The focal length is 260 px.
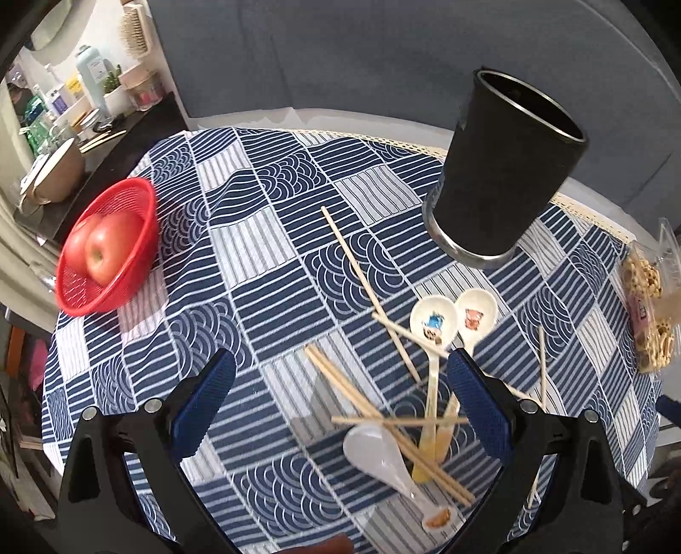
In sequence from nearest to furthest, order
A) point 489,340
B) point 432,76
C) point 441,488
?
point 441,488 < point 489,340 < point 432,76

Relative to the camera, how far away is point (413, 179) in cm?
28.7

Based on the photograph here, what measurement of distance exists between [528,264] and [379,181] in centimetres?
19.6

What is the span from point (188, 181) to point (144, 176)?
0.114 meters

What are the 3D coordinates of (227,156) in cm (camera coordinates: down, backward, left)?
(-16.6, -31.2, 15.5)

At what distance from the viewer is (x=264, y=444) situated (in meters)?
0.169

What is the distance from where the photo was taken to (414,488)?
0.148 m

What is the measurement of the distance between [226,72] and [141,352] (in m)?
0.422

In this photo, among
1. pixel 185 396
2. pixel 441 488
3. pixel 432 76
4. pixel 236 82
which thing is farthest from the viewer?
pixel 236 82

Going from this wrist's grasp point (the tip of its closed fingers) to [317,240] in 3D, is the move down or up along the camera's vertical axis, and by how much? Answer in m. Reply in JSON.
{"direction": "up", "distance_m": 0.070}

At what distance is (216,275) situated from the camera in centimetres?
23.3

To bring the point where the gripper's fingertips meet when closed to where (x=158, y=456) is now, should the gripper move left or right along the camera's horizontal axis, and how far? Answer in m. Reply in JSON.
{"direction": "left", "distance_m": 0.046}

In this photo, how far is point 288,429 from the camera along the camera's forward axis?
17.6 cm

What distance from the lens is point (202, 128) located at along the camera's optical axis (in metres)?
0.413

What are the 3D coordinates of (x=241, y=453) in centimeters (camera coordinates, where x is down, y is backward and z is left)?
(14.1, -16.4, 7.8)

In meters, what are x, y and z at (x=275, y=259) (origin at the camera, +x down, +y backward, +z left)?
(-0.017, -0.241, 0.060)

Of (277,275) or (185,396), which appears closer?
(185,396)

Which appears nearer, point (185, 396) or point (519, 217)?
point (185, 396)

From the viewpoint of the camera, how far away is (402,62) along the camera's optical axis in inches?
9.98

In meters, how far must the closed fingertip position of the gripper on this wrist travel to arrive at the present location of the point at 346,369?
0.077

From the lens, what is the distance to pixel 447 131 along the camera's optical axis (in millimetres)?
333

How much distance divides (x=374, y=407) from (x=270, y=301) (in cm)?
12.4

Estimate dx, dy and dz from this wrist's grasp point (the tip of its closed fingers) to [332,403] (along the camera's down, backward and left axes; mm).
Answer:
(63, -55, 5)

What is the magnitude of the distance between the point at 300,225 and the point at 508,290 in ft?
0.724

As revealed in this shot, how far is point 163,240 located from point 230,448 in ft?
0.766

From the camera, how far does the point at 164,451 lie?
45mm

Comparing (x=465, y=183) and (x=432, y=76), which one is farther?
(x=432, y=76)
